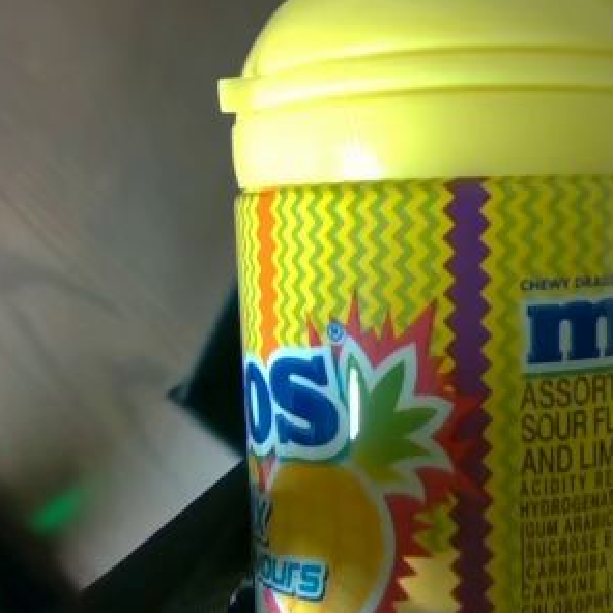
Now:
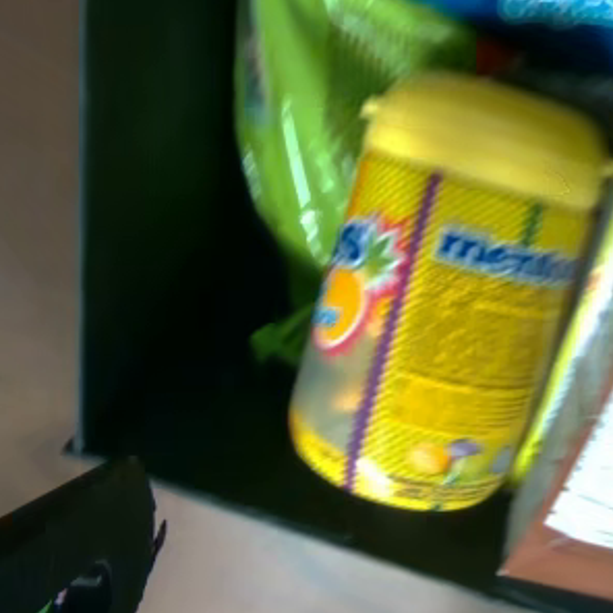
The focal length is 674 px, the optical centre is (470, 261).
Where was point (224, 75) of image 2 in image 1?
hidden
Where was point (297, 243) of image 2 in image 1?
hidden
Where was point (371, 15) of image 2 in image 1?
hidden
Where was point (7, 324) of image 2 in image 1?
[138, 268]
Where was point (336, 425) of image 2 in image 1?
hidden
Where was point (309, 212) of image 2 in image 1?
hidden
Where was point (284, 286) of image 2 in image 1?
hidden
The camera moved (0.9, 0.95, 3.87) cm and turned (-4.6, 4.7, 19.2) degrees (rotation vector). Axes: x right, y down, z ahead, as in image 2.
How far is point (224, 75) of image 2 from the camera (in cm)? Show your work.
In image 1: hidden, so can't triangulate
Depth by eye ≈ 18.7 cm
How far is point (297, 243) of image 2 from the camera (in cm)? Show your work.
In image 1: hidden, so can't triangulate
Depth by eye ≈ 20.0 cm
